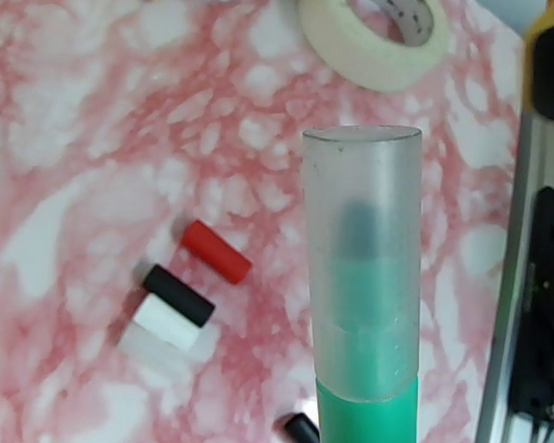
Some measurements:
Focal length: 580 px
what is distance of the surface at (243, 150) to the camera Answer: About 34.4 centimetres.
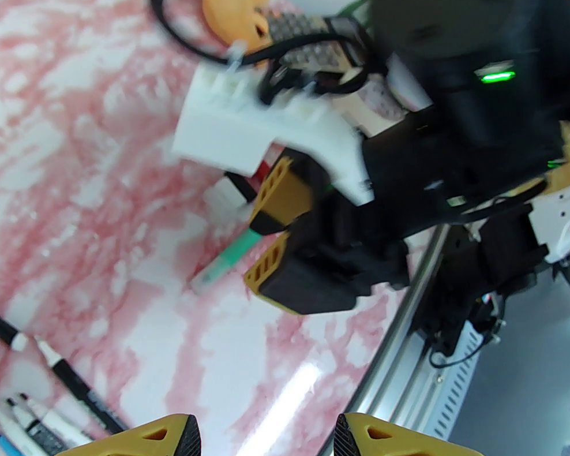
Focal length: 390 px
what is distance of the surface at (25, 27) to the camera Answer: About 34.8 centimetres.
